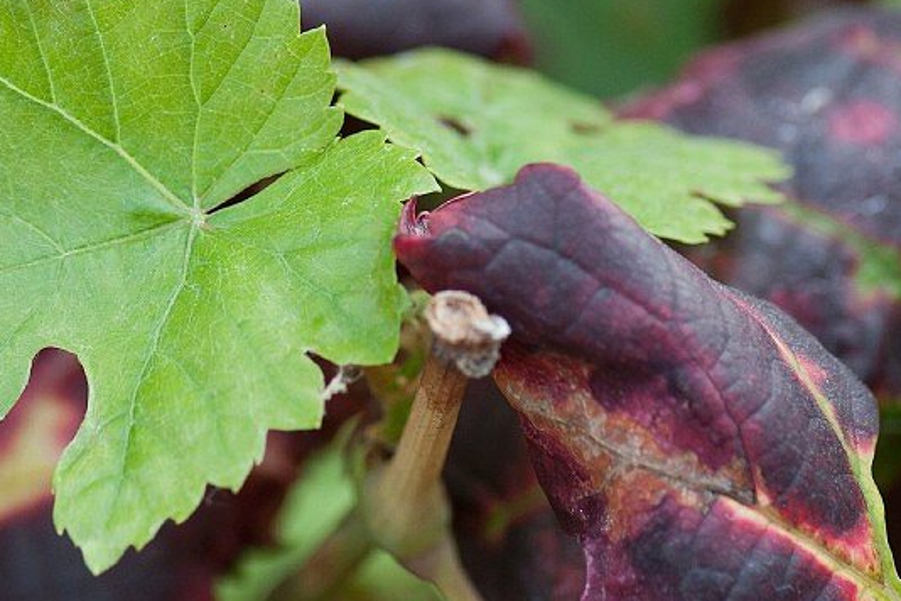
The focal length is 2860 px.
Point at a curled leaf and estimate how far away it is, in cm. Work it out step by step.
Position in the image: (554, 130)
Edges: (338, 78), (773, 201)
Size in the image = √((773 − 338)² + (201 − 78)²) = 452 px
True size ≈ 4.2 cm
Distance from the camera = focal length × true size / size in the image = 2860 × 4.2 / 452 = 26.6 cm
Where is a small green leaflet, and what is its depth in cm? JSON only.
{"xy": [91, 210], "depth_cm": 24.4}
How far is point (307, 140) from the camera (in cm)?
24.5
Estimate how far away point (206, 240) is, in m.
0.243
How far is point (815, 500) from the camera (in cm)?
24.2
